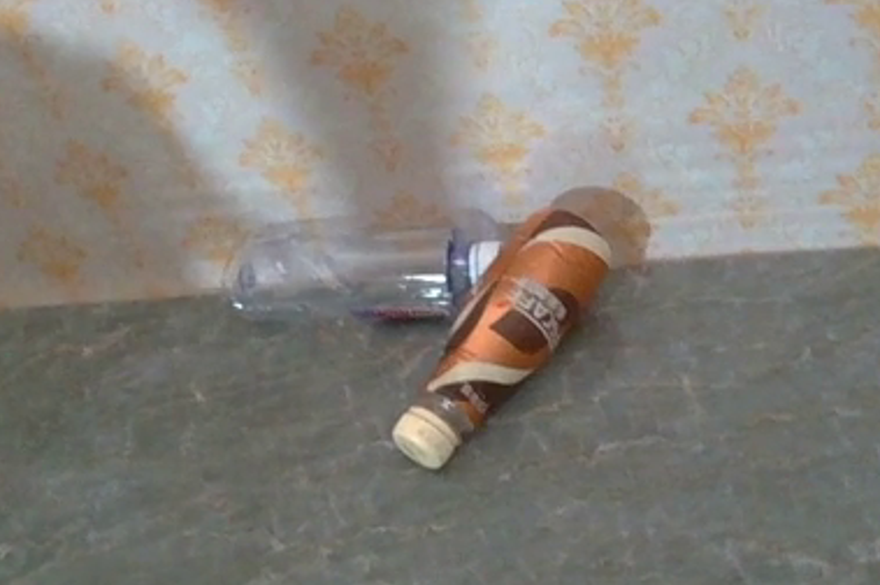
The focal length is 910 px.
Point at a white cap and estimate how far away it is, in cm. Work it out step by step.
Location: (423, 435)
Edge pixels: (402, 414), (446, 459)
Size in pixels = √((446 - 402)² + (459 - 414)²) = 63 px
Actual size ≈ 3.3 cm
Depth = focal length · actual size / size in pixels = 910 · 3.3 / 63 = 47.7 cm
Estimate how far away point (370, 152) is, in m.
0.566
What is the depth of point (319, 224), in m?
0.604
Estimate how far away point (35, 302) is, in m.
0.692
